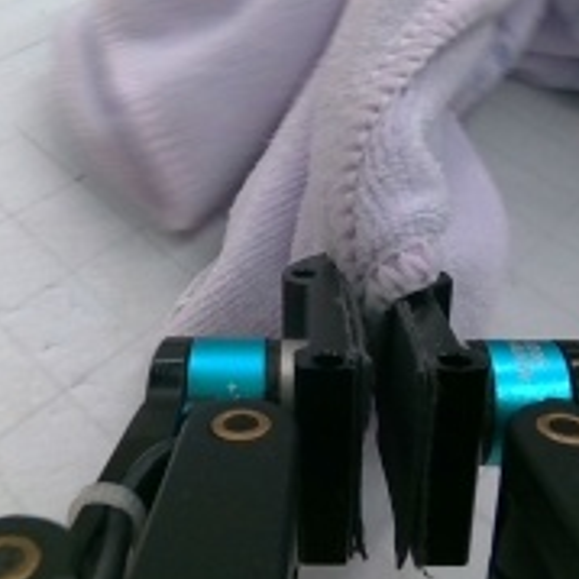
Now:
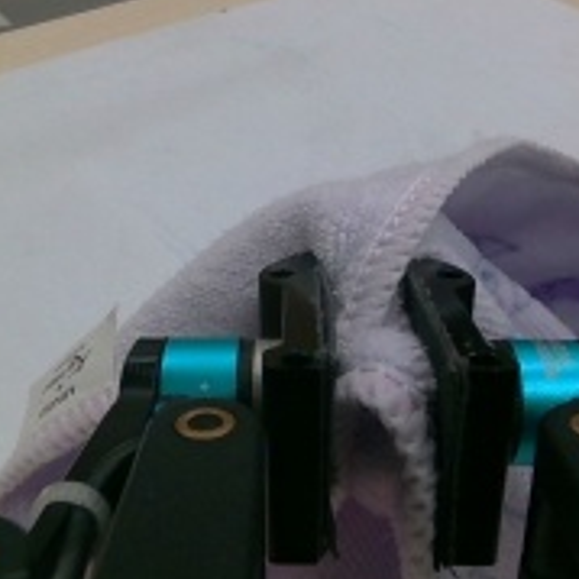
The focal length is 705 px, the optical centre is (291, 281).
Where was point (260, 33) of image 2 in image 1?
out of view
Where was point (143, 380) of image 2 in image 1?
on the gripper
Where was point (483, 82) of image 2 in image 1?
out of view
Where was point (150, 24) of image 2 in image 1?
out of view
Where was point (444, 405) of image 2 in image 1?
on the gripper
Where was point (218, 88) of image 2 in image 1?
out of view
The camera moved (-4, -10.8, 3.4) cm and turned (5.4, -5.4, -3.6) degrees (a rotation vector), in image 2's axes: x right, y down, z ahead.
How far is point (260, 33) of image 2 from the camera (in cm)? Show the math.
Match in image 1: out of view, so can't triangulate
Estimated depth ≈ 37.5 cm
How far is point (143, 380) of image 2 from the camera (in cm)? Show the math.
Match in image 1: it moves with the camera, so can't triangulate
Estimated depth ≈ 8.5 cm
